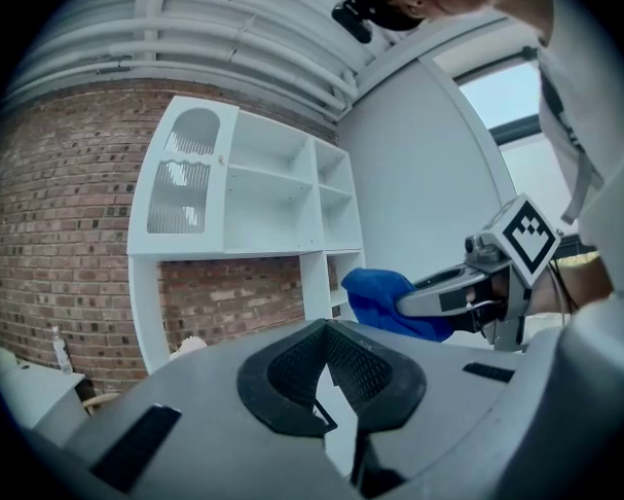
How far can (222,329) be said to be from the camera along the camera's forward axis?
2.197ft

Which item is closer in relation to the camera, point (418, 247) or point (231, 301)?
point (231, 301)

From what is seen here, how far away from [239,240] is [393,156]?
3.882 feet

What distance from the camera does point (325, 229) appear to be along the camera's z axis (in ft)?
3.276

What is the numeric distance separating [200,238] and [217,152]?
31.2 cm

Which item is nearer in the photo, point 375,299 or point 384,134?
point 375,299

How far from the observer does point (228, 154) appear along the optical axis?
1.557 ft

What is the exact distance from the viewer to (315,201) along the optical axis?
2.294 ft

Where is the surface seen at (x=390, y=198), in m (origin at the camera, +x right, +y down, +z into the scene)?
(0.567, -0.380, 1.013)

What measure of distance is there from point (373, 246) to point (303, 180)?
2.455 feet

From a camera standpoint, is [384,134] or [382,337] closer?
[382,337]

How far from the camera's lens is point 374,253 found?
1131mm

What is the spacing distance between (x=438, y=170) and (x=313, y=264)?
0.973 m

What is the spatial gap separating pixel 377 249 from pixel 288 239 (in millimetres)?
677

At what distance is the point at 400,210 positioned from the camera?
956 mm

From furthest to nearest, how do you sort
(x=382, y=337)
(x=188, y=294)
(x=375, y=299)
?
(x=188, y=294) → (x=375, y=299) → (x=382, y=337)

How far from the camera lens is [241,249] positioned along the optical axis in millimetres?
493

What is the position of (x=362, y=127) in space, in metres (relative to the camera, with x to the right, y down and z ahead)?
(0.448, -1.130, 1.145)

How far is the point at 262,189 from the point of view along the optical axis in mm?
696

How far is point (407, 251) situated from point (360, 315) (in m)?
0.952

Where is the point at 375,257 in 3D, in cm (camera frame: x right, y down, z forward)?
(48.6, 6.1, 112.3)

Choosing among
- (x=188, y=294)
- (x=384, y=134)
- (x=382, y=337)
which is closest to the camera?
(x=382, y=337)

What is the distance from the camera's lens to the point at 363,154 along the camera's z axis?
45.89 inches
